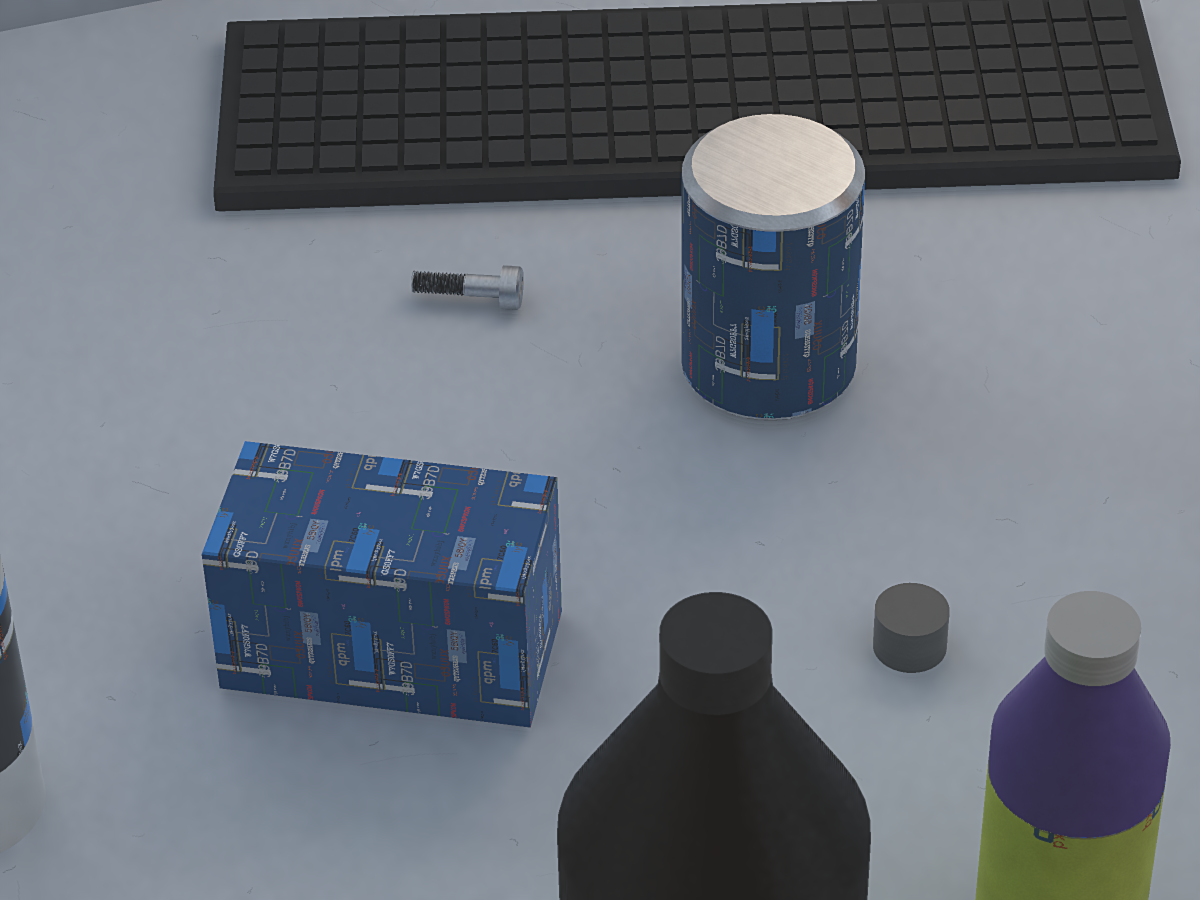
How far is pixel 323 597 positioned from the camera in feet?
4.14

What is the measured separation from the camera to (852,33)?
1.59m

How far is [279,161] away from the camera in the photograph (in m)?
1.52

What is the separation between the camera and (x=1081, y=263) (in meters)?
1.49

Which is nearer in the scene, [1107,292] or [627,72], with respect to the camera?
[1107,292]

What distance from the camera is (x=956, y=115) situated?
1540 millimetres

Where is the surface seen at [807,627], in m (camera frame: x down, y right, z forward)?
(0.070, 0.081, 1.328)

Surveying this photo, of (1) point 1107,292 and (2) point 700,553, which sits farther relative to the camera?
(1) point 1107,292

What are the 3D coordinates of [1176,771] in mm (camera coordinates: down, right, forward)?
(121, 216, 1270)

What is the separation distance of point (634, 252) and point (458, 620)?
292 mm

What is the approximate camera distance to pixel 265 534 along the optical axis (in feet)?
4.15

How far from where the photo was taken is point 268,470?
1.29m

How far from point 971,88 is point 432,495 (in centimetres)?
40.5

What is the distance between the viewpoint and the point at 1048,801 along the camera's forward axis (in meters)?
1.10

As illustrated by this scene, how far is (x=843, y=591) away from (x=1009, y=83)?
32.4cm

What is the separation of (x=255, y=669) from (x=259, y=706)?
1.5 cm
